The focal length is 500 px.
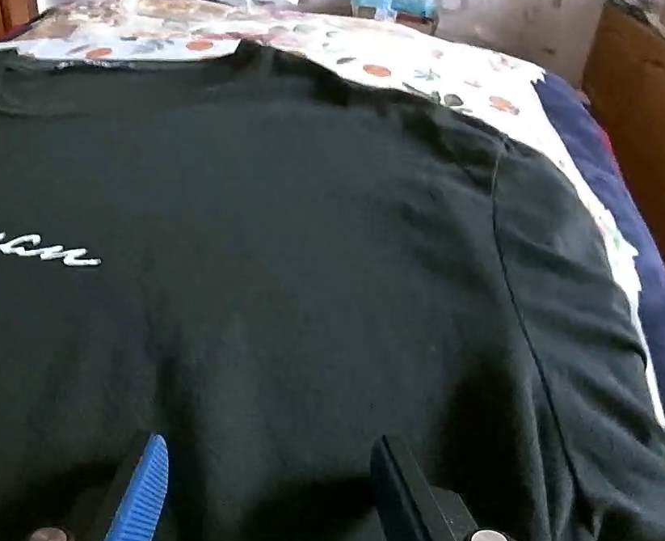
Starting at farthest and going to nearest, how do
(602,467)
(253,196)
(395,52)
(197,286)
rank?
(395,52) > (253,196) > (197,286) > (602,467)

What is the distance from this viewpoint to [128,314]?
0.129m

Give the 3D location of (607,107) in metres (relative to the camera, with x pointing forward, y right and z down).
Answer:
(1.606, 1.044, -0.629)

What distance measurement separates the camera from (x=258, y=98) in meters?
0.236

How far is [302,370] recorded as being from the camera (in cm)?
12.2

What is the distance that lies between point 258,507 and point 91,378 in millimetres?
53

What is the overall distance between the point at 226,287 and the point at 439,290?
0.208ft

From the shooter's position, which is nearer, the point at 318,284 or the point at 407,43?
the point at 318,284

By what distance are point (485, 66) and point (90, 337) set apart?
46.71 inches

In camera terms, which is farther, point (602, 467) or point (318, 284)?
point (318, 284)

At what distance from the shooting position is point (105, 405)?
0.106 m

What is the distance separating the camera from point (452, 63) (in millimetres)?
1068

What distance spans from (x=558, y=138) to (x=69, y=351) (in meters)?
0.956

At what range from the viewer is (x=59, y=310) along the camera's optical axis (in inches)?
5.02

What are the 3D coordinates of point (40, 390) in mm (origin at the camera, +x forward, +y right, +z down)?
(106, -72, 29)

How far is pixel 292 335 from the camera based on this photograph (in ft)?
0.429

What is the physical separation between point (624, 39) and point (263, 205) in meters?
1.921

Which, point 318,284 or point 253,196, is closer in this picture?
point 318,284

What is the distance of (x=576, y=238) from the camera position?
0.173 meters

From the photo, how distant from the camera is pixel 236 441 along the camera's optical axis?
10.4 cm

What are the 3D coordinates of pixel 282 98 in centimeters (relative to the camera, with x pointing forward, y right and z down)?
(23.7, -2.3, -8.6)

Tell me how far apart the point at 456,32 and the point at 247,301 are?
6.506 feet

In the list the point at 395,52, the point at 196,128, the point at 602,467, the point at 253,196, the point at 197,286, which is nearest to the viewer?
the point at 602,467
